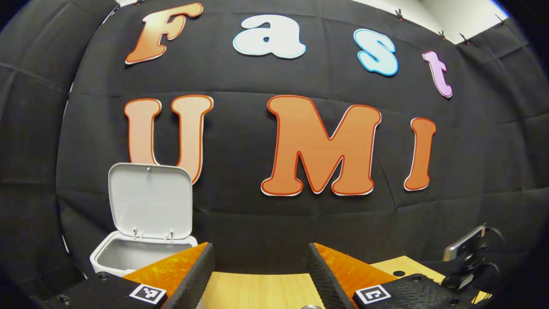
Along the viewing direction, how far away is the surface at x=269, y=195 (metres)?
0.579 metres

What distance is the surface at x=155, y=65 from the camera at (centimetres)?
56.3 centimetres

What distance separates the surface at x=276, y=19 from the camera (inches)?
23.7 inches

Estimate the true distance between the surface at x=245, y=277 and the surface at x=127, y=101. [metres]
0.873 metres

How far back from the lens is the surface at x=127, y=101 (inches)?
21.7 inches

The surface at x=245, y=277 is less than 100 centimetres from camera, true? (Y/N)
Y

